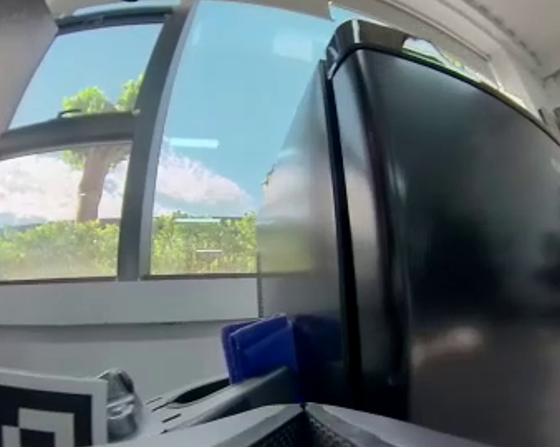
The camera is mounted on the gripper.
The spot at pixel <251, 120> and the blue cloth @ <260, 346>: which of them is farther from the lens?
The spot at pixel <251, 120>, I'd say.
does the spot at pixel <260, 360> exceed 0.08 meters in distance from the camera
yes
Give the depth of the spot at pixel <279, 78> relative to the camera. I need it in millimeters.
Roughly 1286 millimeters from the viewpoint.
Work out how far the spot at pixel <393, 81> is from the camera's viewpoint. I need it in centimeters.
12.5 centimeters from the camera.
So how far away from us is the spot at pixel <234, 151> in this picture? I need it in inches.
I'd estimate 42.7 inches.
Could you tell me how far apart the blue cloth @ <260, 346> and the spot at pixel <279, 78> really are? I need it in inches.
About 55.6 inches.
